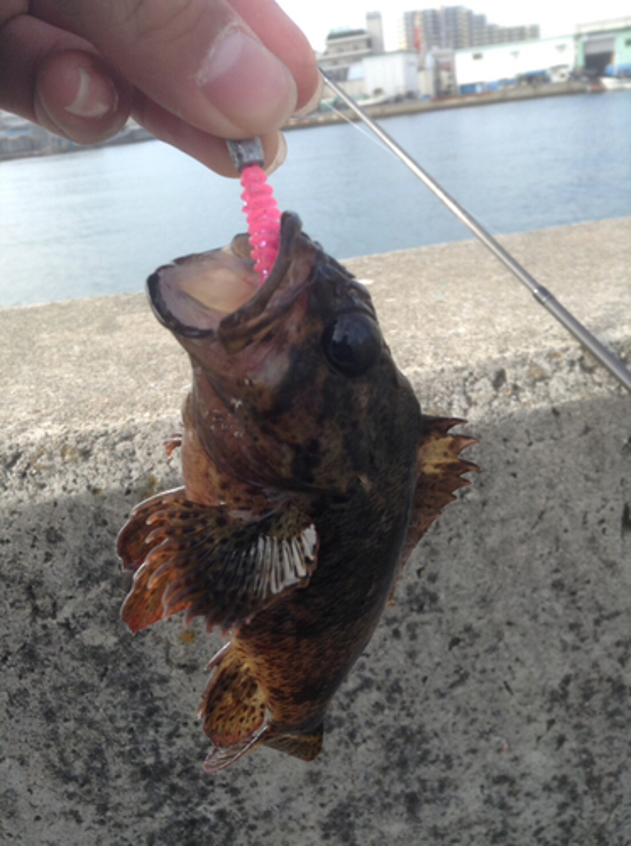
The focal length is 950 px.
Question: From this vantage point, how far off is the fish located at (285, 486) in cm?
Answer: 23.1 centimetres

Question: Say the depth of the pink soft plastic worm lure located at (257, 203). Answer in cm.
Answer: 21.3 centimetres

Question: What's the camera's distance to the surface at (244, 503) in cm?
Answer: 23.3 centimetres

